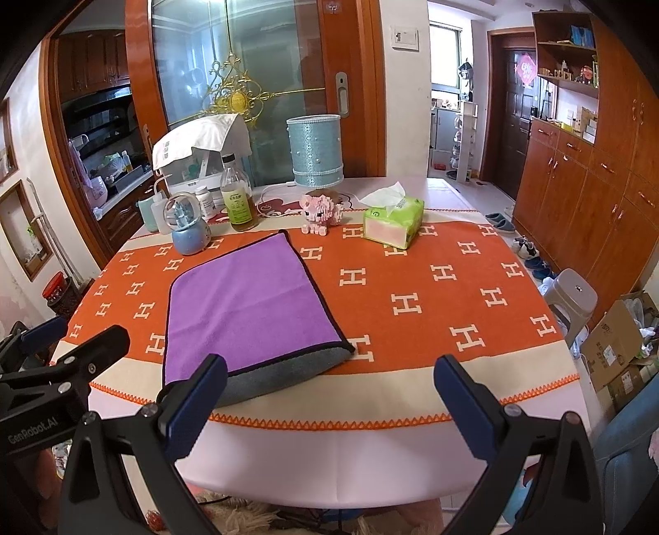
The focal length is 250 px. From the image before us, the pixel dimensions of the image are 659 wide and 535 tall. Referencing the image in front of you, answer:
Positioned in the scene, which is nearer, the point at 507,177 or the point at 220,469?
the point at 220,469

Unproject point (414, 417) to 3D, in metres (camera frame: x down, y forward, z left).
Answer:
(0.165, 0.267, -0.104)

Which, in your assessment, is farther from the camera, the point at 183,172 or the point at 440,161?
the point at 440,161

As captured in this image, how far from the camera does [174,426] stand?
0.208 feet

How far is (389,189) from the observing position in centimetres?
55.5

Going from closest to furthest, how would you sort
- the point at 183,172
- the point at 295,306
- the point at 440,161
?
1. the point at 295,306
2. the point at 183,172
3. the point at 440,161

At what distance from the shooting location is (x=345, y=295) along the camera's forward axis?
426mm

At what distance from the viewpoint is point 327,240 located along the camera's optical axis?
0.55 m

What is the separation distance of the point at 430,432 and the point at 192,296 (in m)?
0.46

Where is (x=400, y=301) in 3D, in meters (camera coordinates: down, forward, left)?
(0.031, 0.405, -0.115)

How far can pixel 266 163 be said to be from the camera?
33.13 inches

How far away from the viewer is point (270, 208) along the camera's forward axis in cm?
70.3

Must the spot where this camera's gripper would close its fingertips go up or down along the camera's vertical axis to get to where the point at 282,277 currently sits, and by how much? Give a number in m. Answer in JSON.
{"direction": "up", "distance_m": 0.047}

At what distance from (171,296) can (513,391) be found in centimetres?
63.1

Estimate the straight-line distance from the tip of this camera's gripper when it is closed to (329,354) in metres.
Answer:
0.19

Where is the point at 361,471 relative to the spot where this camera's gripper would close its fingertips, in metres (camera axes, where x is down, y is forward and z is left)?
(0.177, 0.096, -0.034)

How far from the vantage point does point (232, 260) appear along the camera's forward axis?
0.51 metres

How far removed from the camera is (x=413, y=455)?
23.2 centimetres

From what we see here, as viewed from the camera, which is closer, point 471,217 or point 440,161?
point 471,217

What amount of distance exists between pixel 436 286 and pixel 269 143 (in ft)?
2.45

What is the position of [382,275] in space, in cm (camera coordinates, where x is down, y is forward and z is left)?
(-1.4, 45.6, -9.5)

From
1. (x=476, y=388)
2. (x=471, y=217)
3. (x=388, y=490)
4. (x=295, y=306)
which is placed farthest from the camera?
(x=471, y=217)

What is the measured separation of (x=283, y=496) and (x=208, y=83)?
43.12 inches

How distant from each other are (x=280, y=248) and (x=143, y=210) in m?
0.54

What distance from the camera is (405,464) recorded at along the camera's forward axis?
0.738 ft

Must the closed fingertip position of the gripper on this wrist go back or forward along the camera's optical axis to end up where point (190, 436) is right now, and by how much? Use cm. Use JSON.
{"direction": "back", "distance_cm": 5.8}

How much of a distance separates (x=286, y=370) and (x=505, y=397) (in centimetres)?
30.4
